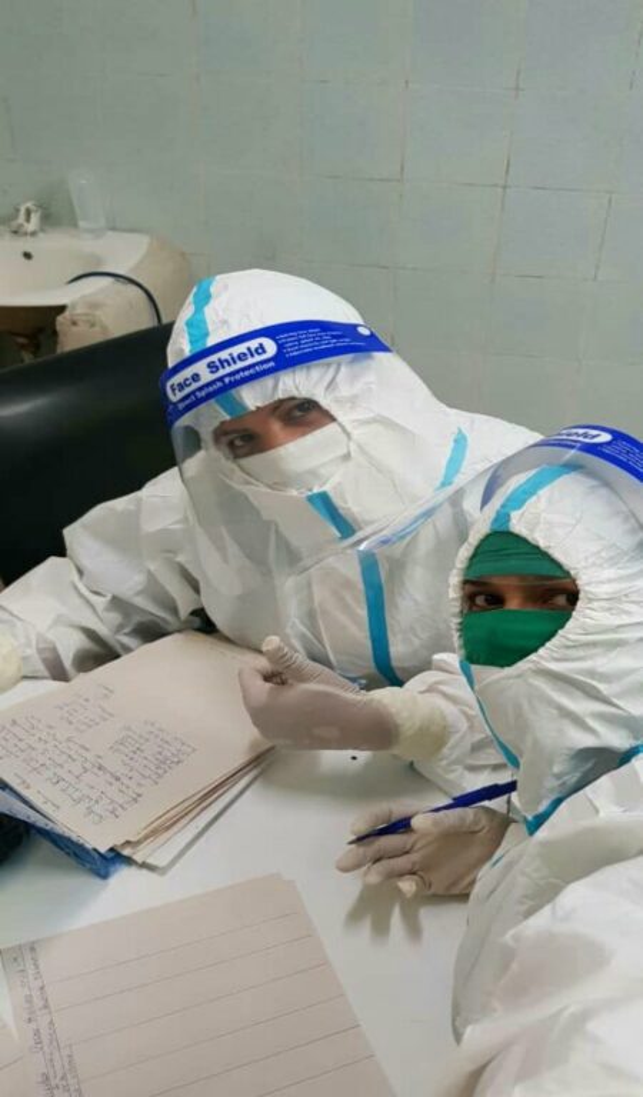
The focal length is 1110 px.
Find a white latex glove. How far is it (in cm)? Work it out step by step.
Position in the image: (335, 709)
Edge pixels: (240, 683), (446, 737)
Span in pixels = sqrt((446 - 240)^2 + (737 - 683)^2) = 213 px
Physical span ≈ 18.6 cm
Distance = focal length * physical span / span in pixels = 1110 * 18.6 / 213 = 96.9 cm
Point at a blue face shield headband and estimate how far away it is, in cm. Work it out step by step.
Position in the image: (257, 360)
Edge pixels: (163, 392), (369, 329)
Span in pixels = sqrt((369 - 163)^2 + (392 - 329)^2) = 215 px
Physical span ≈ 20.4 cm
Distance = focal length * physical span / span in pixels = 1110 * 20.4 / 215 = 105.3 cm
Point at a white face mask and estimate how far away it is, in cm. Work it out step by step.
Position in the image: (300, 460)
Edge pixels: (246, 474), (349, 446)
Span in pixels = sqrt((349 - 246)^2 + (474 - 446)^2) = 107 px
Physical span ≈ 10.3 cm
Distance = focal length * physical span / span in pixels = 1110 * 10.3 / 107 = 106.9 cm
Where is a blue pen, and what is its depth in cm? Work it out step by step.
Position in the image: (442, 807)
Edge pixels: (349, 842), (515, 783)
Span in pixels = sqrt((515 - 349)^2 + (842 - 783)^2) = 176 px
Physical span ≈ 14.1 cm
Distance = focal length * physical span / span in pixels = 1110 * 14.1 / 176 = 88.9 cm
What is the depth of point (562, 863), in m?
0.718
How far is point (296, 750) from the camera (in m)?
1.006
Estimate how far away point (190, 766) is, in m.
0.990
